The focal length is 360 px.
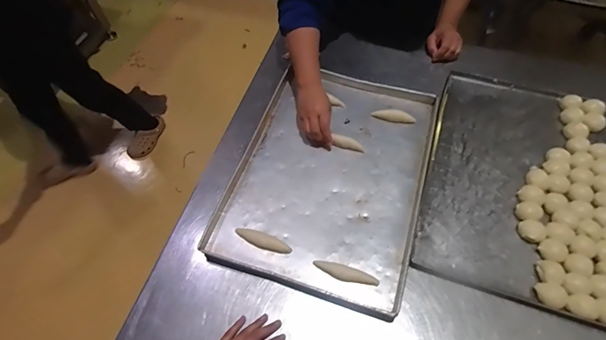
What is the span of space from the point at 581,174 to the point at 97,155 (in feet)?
6.394

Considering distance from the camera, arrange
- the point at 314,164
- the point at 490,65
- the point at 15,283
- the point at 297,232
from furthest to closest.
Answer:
the point at 15,283, the point at 490,65, the point at 314,164, the point at 297,232

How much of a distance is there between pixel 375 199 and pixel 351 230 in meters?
0.088

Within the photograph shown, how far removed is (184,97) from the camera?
218.2 cm

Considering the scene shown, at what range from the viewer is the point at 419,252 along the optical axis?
0.683 metres

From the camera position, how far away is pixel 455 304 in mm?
631

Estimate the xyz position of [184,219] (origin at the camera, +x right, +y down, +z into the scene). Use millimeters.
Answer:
(-243, 101, 730)

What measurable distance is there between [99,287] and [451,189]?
67.73 inches

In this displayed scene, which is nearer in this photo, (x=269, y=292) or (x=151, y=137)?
(x=269, y=292)

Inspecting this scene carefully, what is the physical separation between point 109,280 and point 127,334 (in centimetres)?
134.4

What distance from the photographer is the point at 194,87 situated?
2213 mm

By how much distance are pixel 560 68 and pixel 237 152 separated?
83.5cm

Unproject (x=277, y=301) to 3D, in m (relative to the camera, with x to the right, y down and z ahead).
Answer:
(-0.045, 0.235, 0.637)

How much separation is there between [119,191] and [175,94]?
68.3 centimetres

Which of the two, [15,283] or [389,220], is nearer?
[389,220]

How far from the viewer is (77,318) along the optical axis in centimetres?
166.6

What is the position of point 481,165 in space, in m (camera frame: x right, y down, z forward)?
(0.388, -0.010, 0.771)

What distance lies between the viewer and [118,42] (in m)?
2.403

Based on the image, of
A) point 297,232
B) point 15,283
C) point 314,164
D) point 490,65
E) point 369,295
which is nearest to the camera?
point 369,295

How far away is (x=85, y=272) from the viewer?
172.3 centimetres

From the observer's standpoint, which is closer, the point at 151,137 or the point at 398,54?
the point at 398,54

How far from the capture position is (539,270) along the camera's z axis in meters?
0.642

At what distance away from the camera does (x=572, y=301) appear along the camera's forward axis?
60.8 centimetres
